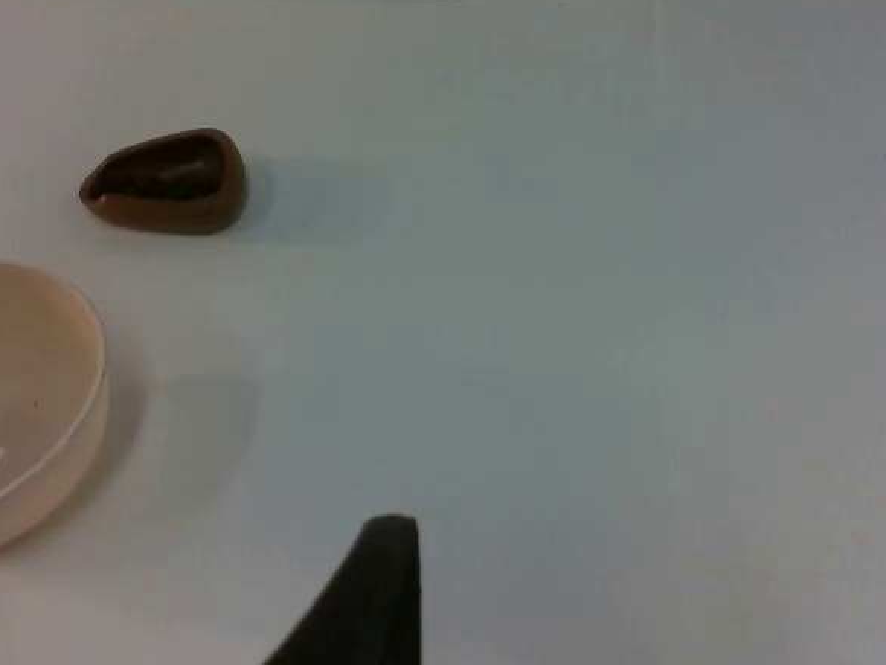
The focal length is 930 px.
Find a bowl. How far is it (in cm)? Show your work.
Location: (38, 339)
Edges: (40, 272), (40, 520)
Span in pixels = 520 - 272 = 248 px
Actual span ≈ 11.5 cm
Depth = focal length · actual span / span in pixels = 930 · 11.5 / 248 = 43.1 cm
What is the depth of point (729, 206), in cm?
55.3
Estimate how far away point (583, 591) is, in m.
0.398
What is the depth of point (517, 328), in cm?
49.5
